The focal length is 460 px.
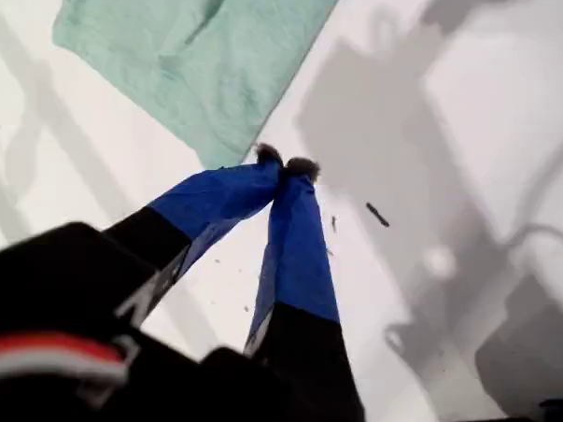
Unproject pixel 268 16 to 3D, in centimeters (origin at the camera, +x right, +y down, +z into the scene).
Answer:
(-0.7, -10.0, 23.7)

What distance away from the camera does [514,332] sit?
0.728ft

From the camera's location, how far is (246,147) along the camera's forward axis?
273 mm

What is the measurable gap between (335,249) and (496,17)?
0.139m

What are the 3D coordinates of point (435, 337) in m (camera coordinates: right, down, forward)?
(0.082, 0.067, 0.244)

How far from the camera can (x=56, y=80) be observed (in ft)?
1.236

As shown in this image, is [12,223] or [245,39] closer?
[245,39]

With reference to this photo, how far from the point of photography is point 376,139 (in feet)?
0.780

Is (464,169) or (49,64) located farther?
(49,64)

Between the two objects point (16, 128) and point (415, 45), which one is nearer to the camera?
point (415, 45)

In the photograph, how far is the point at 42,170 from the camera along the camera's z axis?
1.372 ft

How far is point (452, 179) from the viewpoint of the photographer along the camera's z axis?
223mm

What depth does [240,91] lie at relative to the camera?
0.840 ft

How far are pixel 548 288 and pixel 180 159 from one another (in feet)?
0.760

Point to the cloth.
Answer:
[197,56]

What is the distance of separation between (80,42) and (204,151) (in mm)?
151

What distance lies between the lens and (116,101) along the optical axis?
0.343 m

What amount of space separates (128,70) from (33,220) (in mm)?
213
